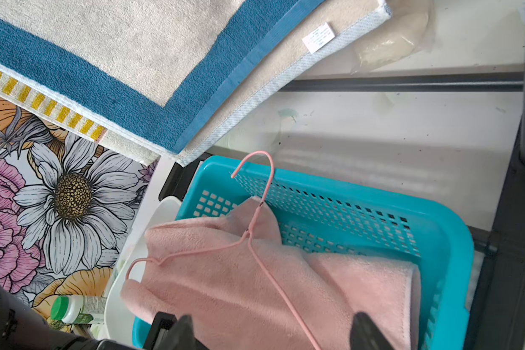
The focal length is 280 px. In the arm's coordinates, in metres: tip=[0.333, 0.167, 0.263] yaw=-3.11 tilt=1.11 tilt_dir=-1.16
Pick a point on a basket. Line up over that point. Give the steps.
Basket: at (333, 216)
Spot straight below the gripper: (435, 334)
Gap right in the picture ≈ -0.070 m
Gap up in the picture ≈ 0.111 m
Picture right, in the arm's axes = (cos(yaw), sin(yaw)) = (cos(-3.11), sin(-3.11)) = (-1.000, -0.032)
Picture up, in the arm's axes = (-sin(yaw), cos(yaw)) = (0.032, -1.000)
Move = gap right * picture right + gap up * picture up = -0.070 * (-1.000, -0.032) + 0.111 * (0.032, -1.000) = (0.074, -0.109) m
New position = tip + move = (0.333, 0.167) + (0.074, -0.109) = (0.407, 0.058) m
Length of the move = sqrt(0.074^2 + (-0.109)^2) = 0.132 m
Lined up before moving (within 0.02 m)? 0.132 >= 0.02, so no
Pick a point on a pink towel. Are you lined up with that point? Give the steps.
Pink towel: at (215, 286)
Spot straight below the gripper: (435, 334)
Gap right in the picture ≈ -0.220 m
Gap up in the picture ≈ 0.048 m
Picture right, in the arm's axes = (cos(yaw), sin(yaw)) = (cos(-3.11), sin(-3.11)) = (-1.000, -0.032)
Picture up, in the arm's axes = (-sin(yaw), cos(yaw)) = (0.032, -1.000)
Move = gap right * picture right + gap up * picture up = -0.220 * (-1.000, -0.032) + 0.048 * (0.032, -1.000) = (0.222, -0.041) m
New position = tip + move = (0.333, 0.167) + (0.222, -0.041) = (0.555, 0.126) m
Length of the move = sqrt(0.222^2 + (-0.041)^2) = 0.226 m
Lined up (within 0.02 m)? 0.226 >= 0.02, so no
